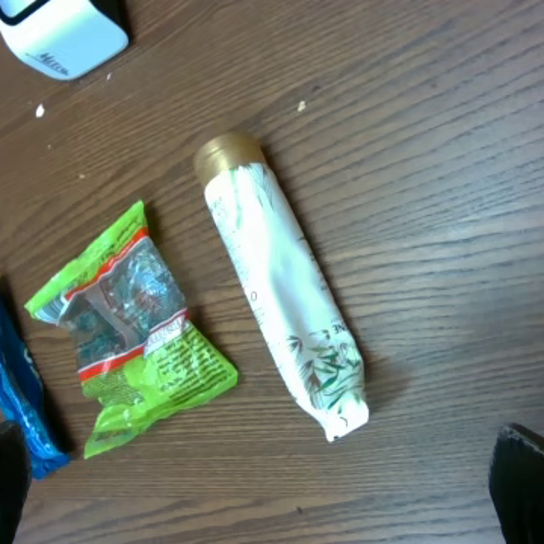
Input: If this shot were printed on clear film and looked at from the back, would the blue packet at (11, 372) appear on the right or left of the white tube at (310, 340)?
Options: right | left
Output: right
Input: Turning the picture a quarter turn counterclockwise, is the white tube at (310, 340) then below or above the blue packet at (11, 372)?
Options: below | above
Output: above
